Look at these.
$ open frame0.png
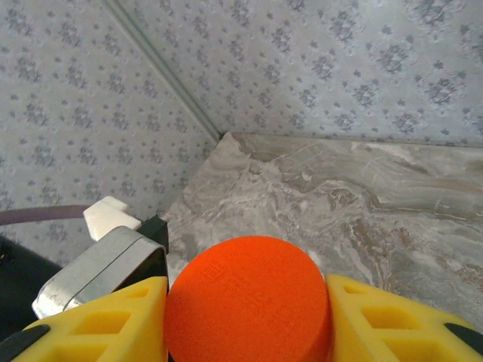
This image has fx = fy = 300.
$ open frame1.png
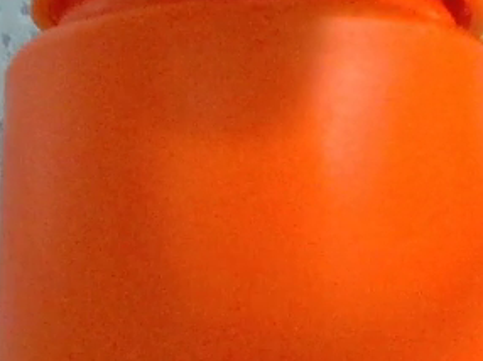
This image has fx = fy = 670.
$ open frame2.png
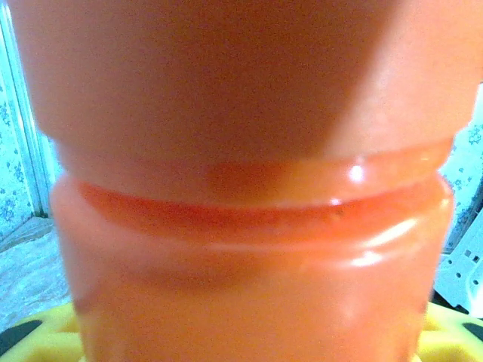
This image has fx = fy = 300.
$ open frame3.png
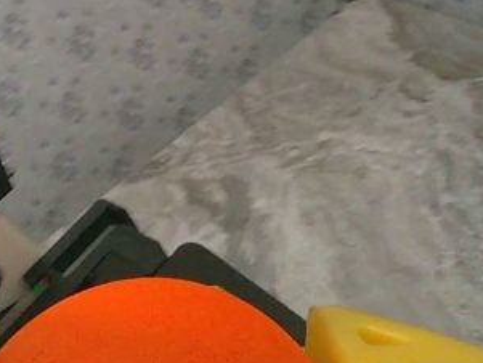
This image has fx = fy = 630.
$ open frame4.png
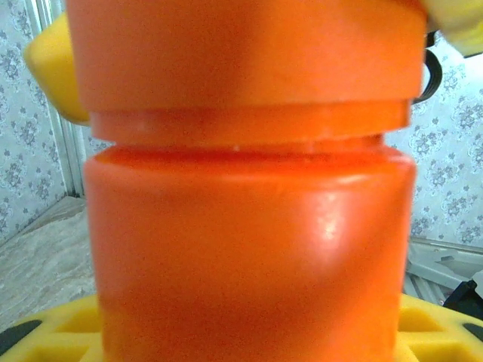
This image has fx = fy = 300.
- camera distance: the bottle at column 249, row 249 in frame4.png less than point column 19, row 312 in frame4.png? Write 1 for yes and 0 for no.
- 1
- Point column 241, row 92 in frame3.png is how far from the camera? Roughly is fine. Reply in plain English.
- Looks like 83 centimetres.
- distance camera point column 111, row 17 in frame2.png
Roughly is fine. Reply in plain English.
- About 4 centimetres from the camera.
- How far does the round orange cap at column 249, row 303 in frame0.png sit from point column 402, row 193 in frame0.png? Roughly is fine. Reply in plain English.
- About 47 centimetres.
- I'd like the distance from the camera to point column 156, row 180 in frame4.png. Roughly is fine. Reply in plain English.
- 4 centimetres, roughly.
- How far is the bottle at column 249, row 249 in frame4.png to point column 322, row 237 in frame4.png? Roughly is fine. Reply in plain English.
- It comes to 1 centimetre.
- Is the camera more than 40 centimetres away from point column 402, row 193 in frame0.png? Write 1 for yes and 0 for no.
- 1
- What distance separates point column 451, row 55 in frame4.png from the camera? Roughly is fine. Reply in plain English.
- Its depth is about 44 centimetres.
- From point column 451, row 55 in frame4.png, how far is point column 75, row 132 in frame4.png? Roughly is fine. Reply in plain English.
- Looks like 74 centimetres.
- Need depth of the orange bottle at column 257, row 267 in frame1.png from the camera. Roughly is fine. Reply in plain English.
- Depth: 5 centimetres.
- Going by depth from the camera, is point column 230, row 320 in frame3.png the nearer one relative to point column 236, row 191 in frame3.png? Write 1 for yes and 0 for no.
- 1
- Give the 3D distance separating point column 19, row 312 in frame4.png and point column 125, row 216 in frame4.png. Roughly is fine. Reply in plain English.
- I get 52 centimetres.
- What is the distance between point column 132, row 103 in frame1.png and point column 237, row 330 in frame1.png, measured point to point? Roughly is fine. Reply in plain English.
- Roughly 2 centimetres in a straight line.
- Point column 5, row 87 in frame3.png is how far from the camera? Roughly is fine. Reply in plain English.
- 73 centimetres or so.
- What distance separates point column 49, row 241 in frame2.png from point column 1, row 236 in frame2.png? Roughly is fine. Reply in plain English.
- It's about 11 centimetres.
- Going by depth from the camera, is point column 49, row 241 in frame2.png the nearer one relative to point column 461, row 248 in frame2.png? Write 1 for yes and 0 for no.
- 0
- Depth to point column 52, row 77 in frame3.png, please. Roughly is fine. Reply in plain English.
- It's roughly 76 centimetres from the lens.
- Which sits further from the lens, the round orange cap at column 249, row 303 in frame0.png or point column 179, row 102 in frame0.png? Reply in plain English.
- I'd go with point column 179, row 102 in frame0.png.
